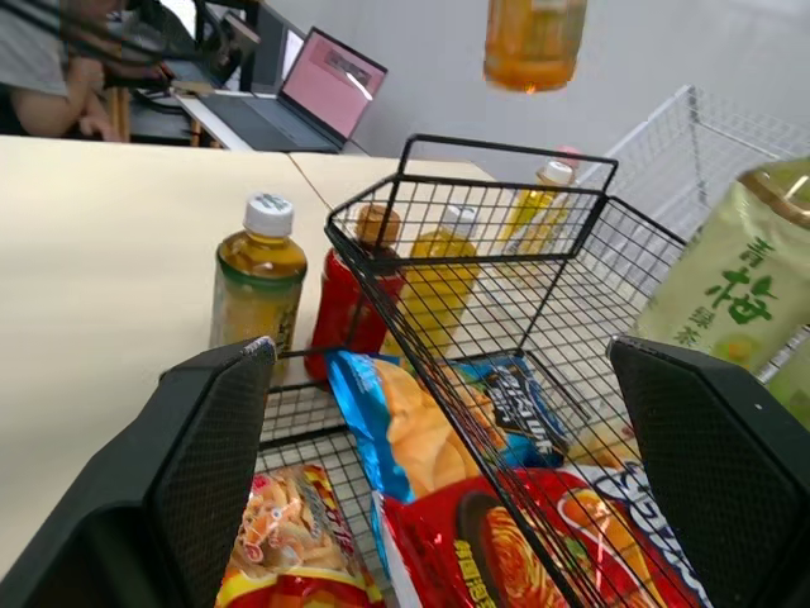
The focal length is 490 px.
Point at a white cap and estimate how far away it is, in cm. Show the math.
Location: (268, 214)
Opposite edges: (246, 212), (292, 219)
Apparent size = sqrt((292 - 246)^2 + (219 - 212)^2) = 47 px
Real size ≈ 2.8 cm
Distance from the camera = focal length * real size / apparent size = 490 * 2.8 / 47 = 29.2 cm
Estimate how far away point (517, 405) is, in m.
0.325
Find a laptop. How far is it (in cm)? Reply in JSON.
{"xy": [327, 91], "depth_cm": 123.2}
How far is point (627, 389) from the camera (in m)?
0.099
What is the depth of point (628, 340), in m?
0.101
